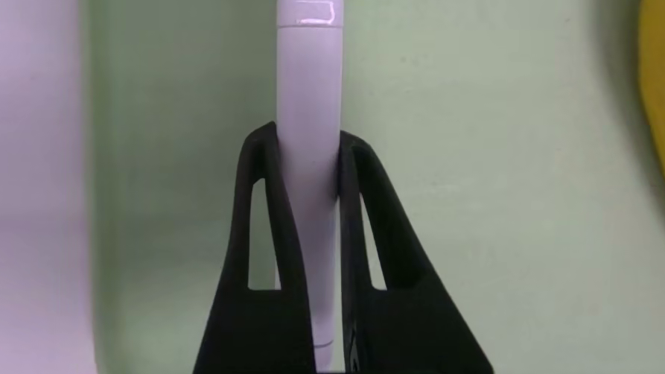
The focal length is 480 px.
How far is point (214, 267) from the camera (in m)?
0.159
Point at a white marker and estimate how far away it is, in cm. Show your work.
Location: (307, 80)
Edge pixels: (277, 127), (339, 127)
Span in pixels = 339 - 277 = 62 px
Real span ~ 1.9 cm
Distance from the camera = focal length * real span / span in pixels = 480 * 1.9 / 62 = 14.7 cm
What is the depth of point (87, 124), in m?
0.154
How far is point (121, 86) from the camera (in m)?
0.150
